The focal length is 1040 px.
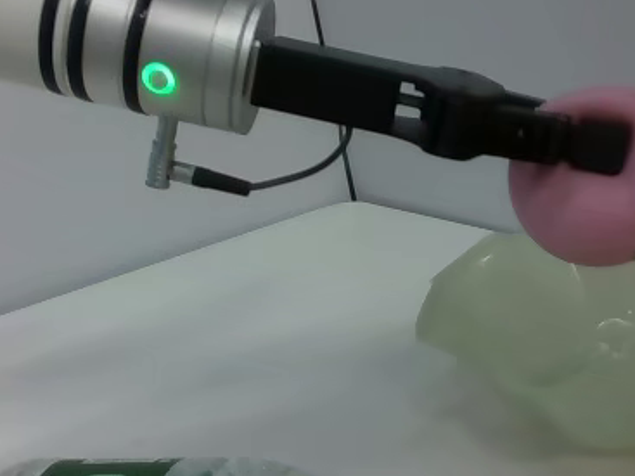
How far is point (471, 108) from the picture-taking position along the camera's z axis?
395 mm

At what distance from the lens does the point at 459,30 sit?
73.7 centimetres

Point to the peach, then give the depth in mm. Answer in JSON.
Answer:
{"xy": [606, 175], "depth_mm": 404}

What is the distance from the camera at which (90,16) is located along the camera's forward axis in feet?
1.323

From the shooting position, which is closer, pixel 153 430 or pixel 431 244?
pixel 153 430

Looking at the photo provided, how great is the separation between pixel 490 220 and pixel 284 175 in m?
0.222

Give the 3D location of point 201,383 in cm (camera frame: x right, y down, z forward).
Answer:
(-6.8, 8.5, 60.9)

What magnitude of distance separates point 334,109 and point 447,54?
14.51 inches

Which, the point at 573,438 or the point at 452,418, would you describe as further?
the point at 452,418

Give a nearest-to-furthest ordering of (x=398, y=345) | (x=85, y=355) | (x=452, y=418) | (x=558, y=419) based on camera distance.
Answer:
1. (x=558, y=419)
2. (x=452, y=418)
3. (x=398, y=345)
4. (x=85, y=355)

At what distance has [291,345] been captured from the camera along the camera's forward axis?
0.639 meters

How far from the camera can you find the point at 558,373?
521mm

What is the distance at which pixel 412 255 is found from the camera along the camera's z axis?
760 millimetres

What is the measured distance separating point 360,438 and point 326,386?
7.0 centimetres

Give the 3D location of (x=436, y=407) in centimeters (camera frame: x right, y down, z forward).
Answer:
(5.9, 8.3, 51.6)

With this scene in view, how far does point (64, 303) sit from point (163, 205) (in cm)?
12.2

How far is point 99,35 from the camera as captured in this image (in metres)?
0.404

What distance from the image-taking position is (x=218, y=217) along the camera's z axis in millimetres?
907
